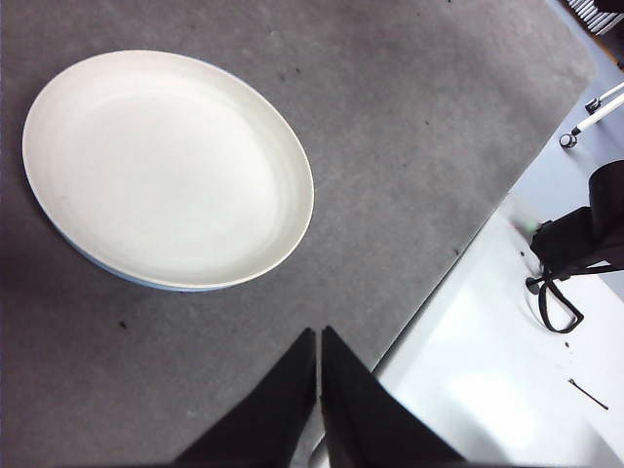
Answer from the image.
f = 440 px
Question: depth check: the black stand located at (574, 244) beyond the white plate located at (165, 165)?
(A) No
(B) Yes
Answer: (B)

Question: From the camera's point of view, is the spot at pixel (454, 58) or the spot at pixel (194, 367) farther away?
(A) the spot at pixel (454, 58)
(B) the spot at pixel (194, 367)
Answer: (A)

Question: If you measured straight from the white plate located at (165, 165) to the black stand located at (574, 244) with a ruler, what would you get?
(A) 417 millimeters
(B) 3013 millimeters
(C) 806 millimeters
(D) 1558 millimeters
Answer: (A)

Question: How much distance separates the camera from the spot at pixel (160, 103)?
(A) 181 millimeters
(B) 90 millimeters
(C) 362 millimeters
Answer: (C)

